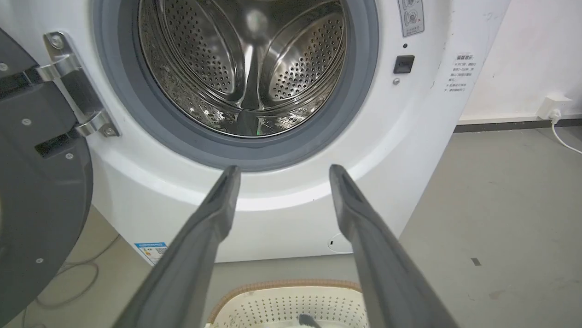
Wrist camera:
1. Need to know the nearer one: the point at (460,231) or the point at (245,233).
The point at (245,233)
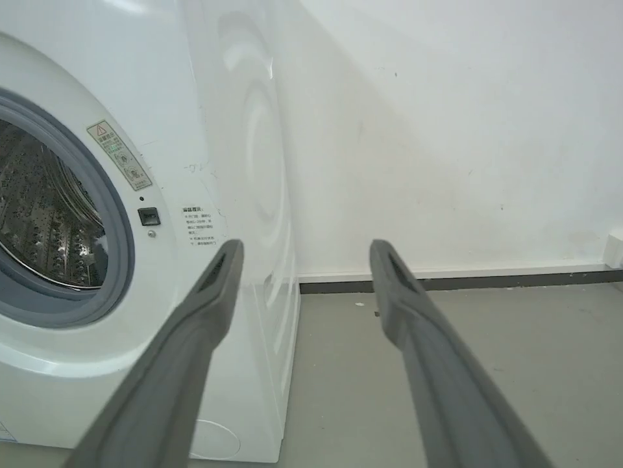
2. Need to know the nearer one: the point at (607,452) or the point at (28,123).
The point at (28,123)
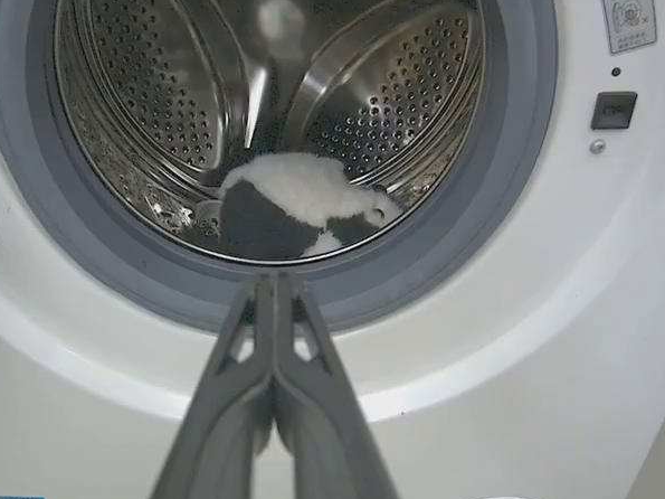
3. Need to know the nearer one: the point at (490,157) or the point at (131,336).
The point at (490,157)
